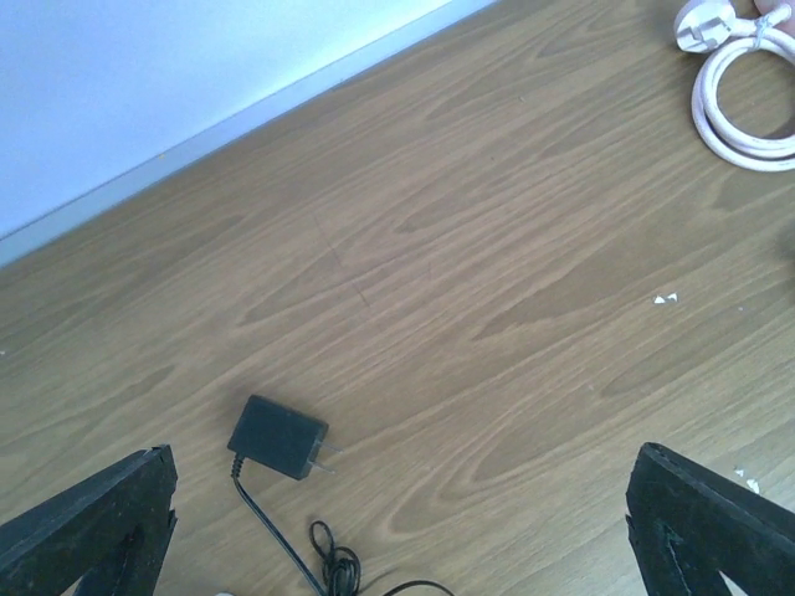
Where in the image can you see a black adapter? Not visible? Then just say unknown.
<280, 437>
